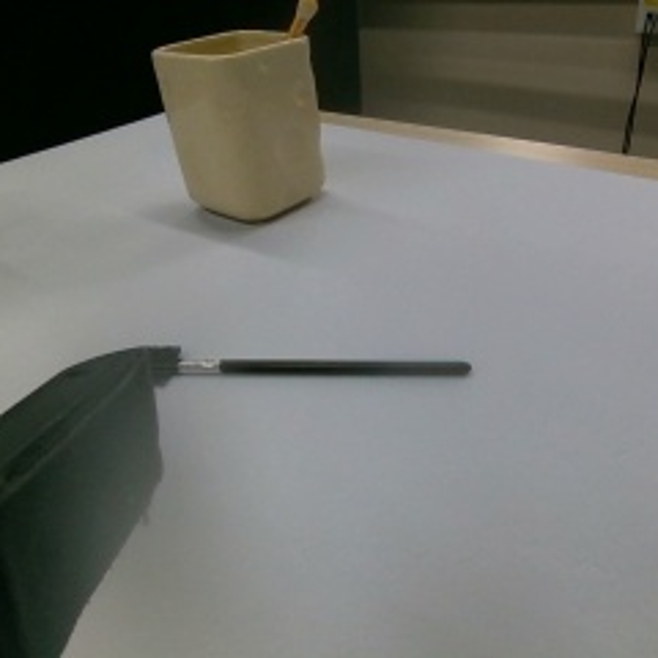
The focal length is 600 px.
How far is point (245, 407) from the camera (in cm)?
25.8
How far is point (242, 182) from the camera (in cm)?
39.2
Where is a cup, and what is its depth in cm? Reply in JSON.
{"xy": [237, 78], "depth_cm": 35.6}
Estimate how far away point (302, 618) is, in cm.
17.8
